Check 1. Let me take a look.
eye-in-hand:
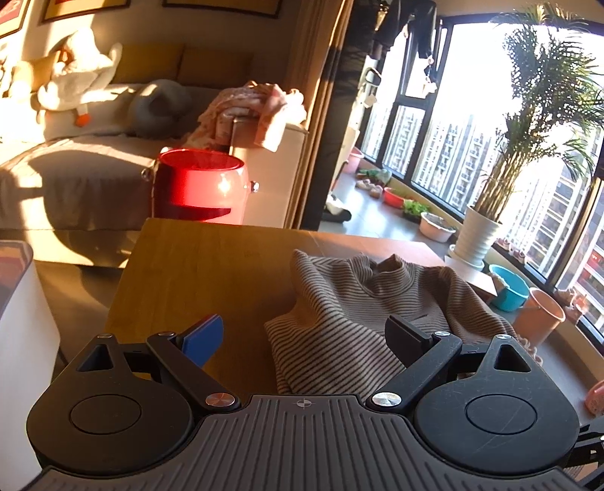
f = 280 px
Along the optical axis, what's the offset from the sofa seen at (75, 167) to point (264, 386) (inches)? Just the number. -19.8
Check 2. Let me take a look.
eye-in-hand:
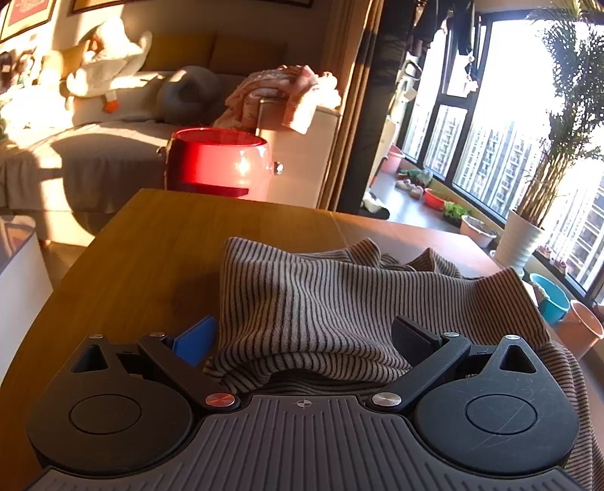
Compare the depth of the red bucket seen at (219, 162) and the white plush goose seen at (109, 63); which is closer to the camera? red bucket
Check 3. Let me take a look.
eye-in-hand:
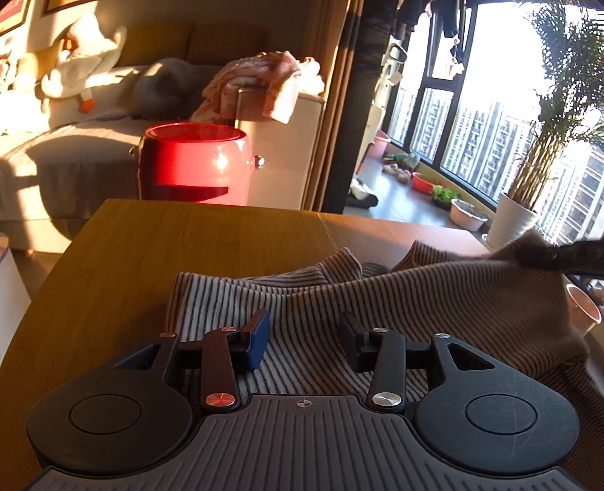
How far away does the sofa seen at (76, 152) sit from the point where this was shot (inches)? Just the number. 25.7
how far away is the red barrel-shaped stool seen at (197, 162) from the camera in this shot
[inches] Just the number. 18.4
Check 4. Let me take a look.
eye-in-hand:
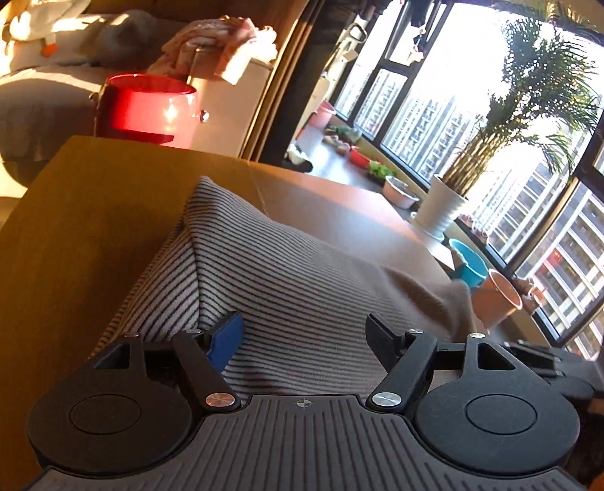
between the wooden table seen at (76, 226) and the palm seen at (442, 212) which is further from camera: palm
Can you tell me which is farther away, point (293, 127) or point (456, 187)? point (456, 187)
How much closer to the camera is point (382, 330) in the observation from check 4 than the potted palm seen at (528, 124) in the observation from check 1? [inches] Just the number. 47.8
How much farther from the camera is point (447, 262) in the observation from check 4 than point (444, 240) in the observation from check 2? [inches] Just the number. 33.9
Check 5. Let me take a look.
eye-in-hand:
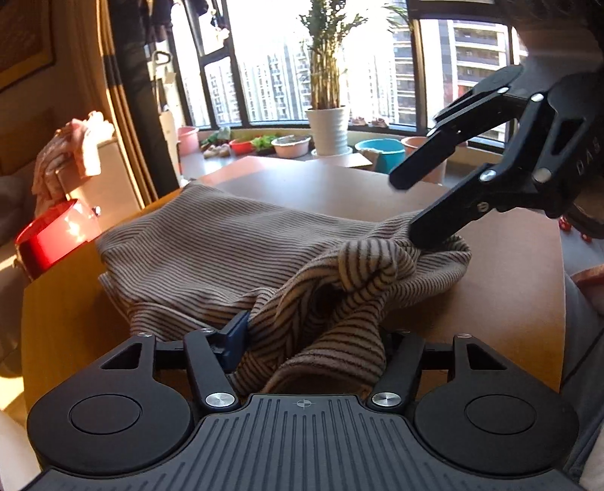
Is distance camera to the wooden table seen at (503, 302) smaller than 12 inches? yes
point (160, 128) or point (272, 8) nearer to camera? point (160, 128)
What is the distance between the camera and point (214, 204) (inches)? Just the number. 11.4
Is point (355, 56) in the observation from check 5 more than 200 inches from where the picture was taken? no
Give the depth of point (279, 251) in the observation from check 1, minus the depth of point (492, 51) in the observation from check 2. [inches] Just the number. -58.1
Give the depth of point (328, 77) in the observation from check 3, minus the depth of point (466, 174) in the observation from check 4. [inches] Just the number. -32.5
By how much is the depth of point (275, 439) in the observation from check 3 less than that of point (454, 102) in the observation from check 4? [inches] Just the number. 81.6
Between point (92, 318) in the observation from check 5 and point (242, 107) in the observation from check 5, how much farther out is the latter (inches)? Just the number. 106.2
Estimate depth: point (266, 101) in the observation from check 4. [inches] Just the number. 38.4
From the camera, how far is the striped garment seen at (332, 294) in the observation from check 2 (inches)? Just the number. 7.0
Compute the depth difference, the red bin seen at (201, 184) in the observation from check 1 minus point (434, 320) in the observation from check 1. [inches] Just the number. 10.6
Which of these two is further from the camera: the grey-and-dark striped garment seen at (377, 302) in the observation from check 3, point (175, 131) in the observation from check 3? point (175, 131) in the observation from check 3
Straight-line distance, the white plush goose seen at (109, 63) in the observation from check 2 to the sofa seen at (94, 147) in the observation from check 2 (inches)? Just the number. 28.8
